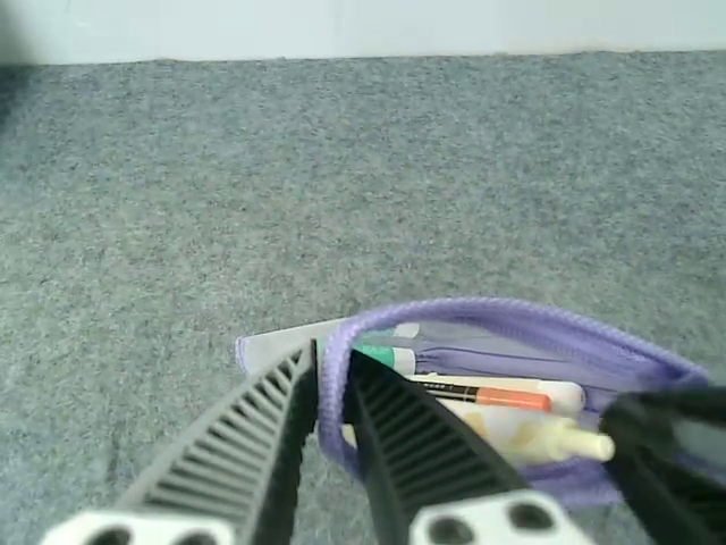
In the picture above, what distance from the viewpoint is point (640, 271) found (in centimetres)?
37.9

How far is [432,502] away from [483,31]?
1.634ft

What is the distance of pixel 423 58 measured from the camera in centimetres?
49.6

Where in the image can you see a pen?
(499,397)

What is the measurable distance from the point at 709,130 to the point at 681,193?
0.096 metres

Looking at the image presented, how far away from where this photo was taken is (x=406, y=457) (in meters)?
0.090

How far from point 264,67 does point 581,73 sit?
0.303 metres

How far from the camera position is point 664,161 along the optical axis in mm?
442

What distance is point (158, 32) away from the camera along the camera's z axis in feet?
1.464

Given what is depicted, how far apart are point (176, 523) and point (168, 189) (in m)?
0.354

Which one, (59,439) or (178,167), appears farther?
(178,167)

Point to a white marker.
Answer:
[380,355]

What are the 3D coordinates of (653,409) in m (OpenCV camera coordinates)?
(0.068, 0.032, 0.120)

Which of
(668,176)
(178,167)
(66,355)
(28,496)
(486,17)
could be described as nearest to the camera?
(28,496)

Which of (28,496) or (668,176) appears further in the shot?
(668,176)

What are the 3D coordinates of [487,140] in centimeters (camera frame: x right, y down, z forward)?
(10.9, -11.3, 44.2)

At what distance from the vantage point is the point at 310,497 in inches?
11.12

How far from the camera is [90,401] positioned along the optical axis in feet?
0.988

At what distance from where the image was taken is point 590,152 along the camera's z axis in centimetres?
44.2
